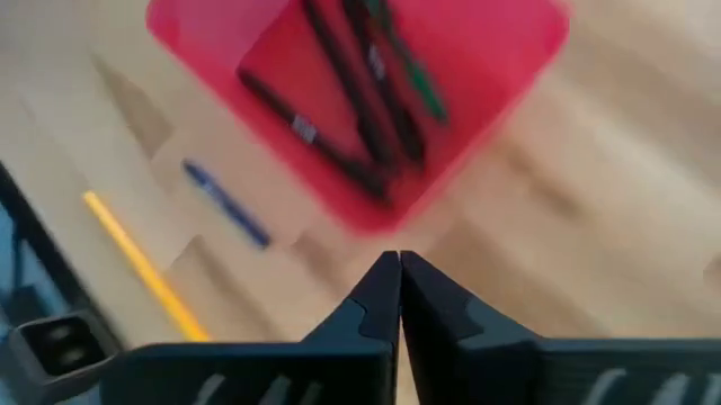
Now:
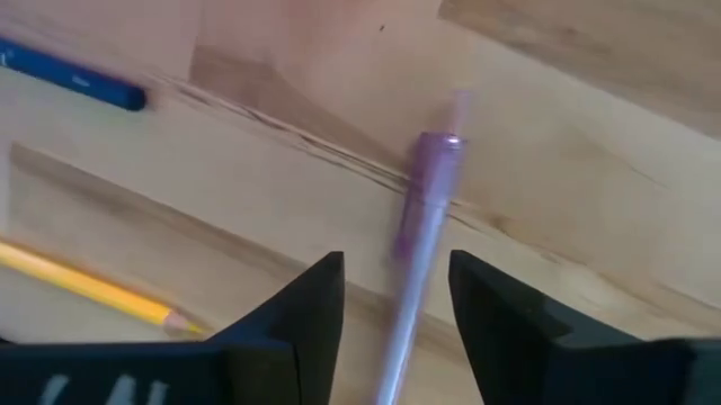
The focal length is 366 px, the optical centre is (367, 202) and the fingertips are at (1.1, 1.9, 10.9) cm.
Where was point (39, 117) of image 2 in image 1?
[218, 230]
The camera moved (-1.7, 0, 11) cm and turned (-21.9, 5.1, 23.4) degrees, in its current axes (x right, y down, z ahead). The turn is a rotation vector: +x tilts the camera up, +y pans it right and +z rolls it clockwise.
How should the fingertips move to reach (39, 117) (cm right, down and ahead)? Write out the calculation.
Match in image 1: (218, 230)
Lens distortion: small
Without the rotation = (218, 230) rotated by (21.9, -5.1, -23.4) degrees = (173, 158)
Shift in x = 173 - 39 = 134 px
Pixels from centre = 173 - 367 = -194 px
Depth = (focal length * move right - pixels from centre * move ahead) / shift = (366 * (-1.7) - (-194) * 11) / 134 = (-622.2 - (-2134)) / 134 = 1511.8 / 134 = 11.3 cm
Right of the camera ~ -10.3 cm
Down from the camera ~ -2.7 cm
From the fingertips = (right, down, depth) - fingertips = (-10.3, -2.7, 11.3) - (1.1, 1.9, 10.9) = (-11.4, -4.6, 0.4) cm
Would the fingertips close on that exact spot? no
